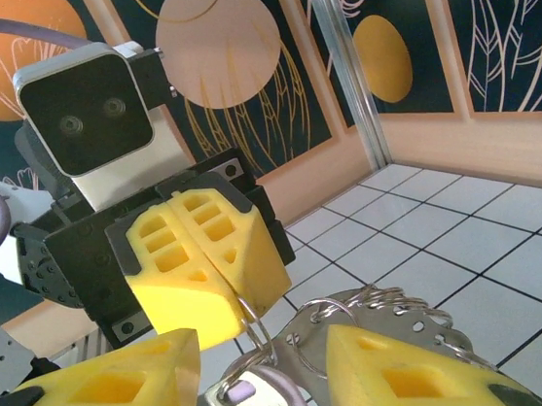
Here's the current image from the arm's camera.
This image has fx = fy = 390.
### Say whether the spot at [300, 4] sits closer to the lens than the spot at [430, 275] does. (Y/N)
N

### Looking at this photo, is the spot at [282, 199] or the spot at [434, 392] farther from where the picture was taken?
the spot at [282, 199]

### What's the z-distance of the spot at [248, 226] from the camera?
5.1 inches

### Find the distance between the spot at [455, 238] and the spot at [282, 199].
15.7 inches

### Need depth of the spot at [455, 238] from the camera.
22.5 inches

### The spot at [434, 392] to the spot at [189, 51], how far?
30.6 inches

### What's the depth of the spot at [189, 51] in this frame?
29.4 inches

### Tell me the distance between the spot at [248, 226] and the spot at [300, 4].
31.6 inches

